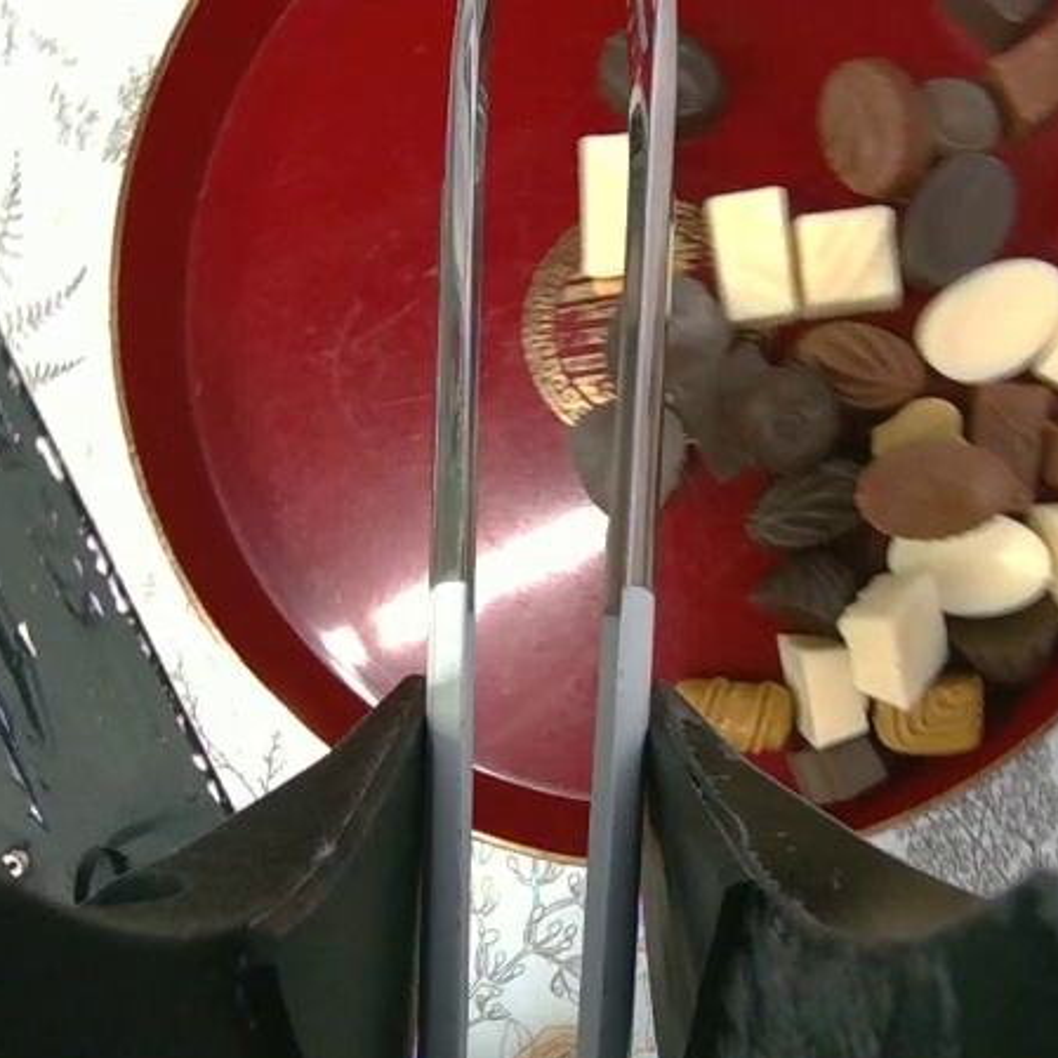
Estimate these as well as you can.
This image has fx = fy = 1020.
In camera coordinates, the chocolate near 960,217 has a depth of 25.5cm.
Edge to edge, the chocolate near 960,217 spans 2.5cm.
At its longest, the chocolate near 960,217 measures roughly 3.7cm.
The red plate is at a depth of 30.1cm.
